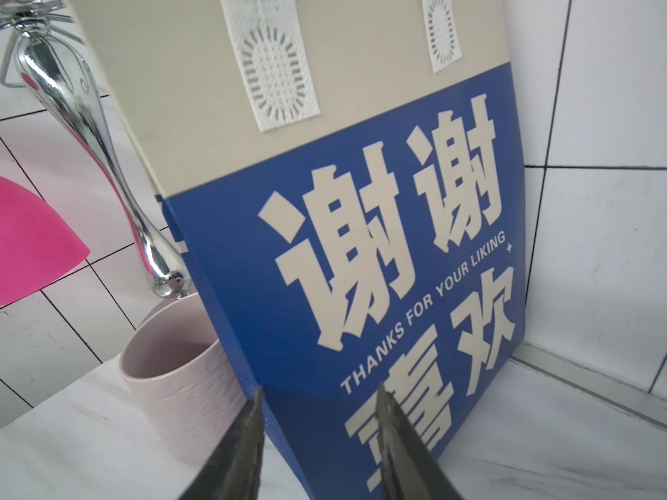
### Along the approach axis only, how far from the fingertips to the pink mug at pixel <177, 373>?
6 centimetres or so.

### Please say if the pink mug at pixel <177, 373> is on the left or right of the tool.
Should be left.

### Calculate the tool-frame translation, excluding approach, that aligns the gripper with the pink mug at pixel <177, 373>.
Shift 9 centimetres left and 5 centimetres down.

